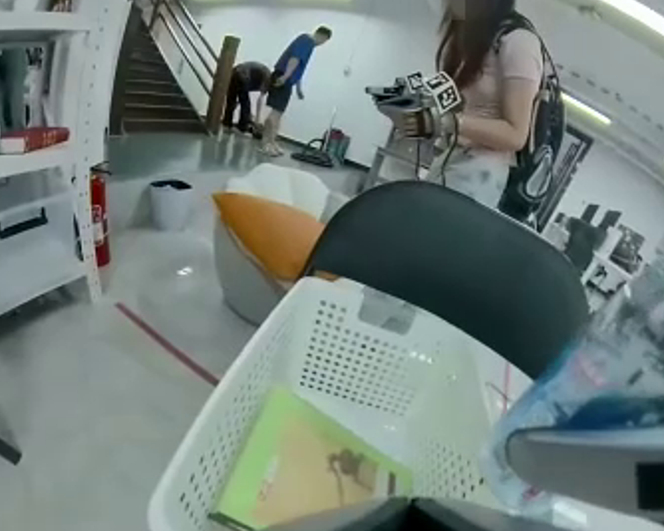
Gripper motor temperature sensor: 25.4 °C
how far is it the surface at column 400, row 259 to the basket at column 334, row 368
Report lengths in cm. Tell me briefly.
My estimate is 20 centimeters.
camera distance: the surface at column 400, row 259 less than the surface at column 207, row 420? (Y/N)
N
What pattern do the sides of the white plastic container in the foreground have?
Rows of small holes
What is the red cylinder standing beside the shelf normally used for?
Putting out fires
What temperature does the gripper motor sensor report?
25.4 °C
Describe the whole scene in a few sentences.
This is an indoor workspace with a shiny grey floor, white walls and a wooden staircase at the back. A white plastic basket holding a green item sits in the foreground next to a black chair. A person wearing a backpack stands nearby holding a device, while two other people are near the stairs.
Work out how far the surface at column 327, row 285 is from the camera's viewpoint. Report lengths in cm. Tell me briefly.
The depth is 42 centimeters.
